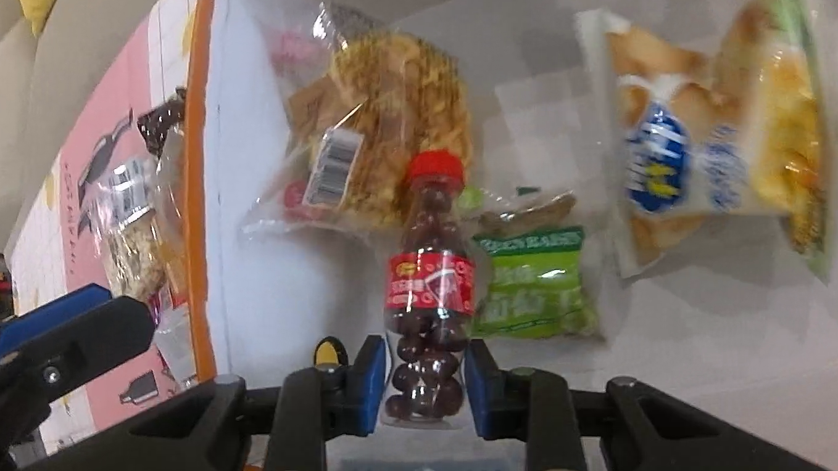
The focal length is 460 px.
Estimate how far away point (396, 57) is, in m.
0.178
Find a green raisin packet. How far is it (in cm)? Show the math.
Location: (531, 293)
Opposite edges: (529, 232), (537, 338)
Apparent span = sqrt((537 - 529)^2 + (338 - 232)^2) = 106 px
True span: about 4.1 cm
Distance from the camera = focal length * true span / apparent span = 460 * 4.1 / 106 = 17.8 cm
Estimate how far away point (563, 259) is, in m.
0.163
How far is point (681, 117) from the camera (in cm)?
13.0
